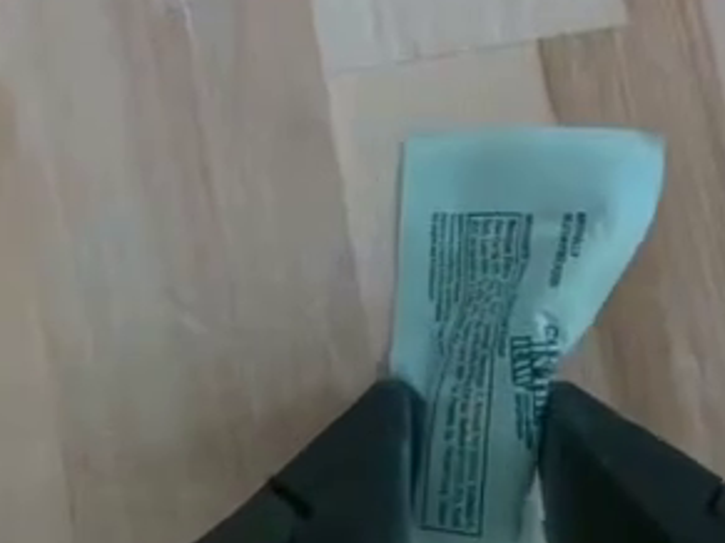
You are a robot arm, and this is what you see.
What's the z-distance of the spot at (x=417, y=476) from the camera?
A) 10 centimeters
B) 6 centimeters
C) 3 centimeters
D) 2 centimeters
A
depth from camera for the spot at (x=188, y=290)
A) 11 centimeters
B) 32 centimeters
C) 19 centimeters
A
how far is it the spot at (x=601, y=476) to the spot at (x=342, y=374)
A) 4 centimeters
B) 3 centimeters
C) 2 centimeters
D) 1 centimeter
A
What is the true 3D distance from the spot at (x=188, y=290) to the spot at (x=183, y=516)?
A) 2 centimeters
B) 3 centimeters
B
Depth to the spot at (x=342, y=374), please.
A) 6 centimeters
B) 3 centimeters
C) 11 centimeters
C
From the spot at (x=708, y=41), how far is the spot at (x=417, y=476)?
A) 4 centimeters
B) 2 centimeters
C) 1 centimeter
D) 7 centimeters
D
